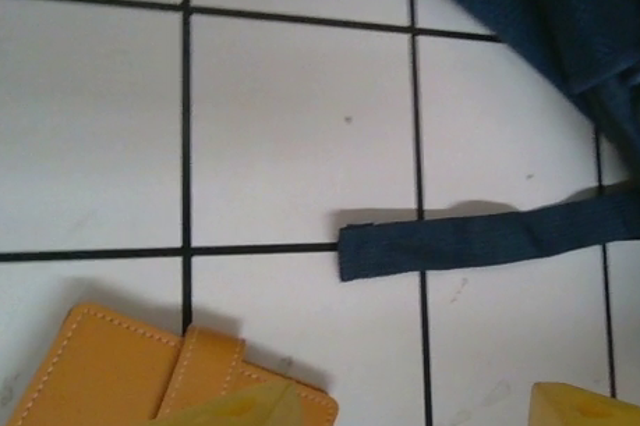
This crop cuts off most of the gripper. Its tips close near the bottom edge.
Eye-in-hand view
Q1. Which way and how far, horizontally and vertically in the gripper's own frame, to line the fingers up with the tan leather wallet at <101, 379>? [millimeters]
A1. Left 108 millimeters, down 67 millimeters.

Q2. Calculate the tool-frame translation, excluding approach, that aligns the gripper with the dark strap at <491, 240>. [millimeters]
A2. Right 38 millimeters, down 56 millimeters.

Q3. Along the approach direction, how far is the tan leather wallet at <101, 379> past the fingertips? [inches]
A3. 3 inches.

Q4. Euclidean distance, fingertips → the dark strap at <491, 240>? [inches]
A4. 7 inches.

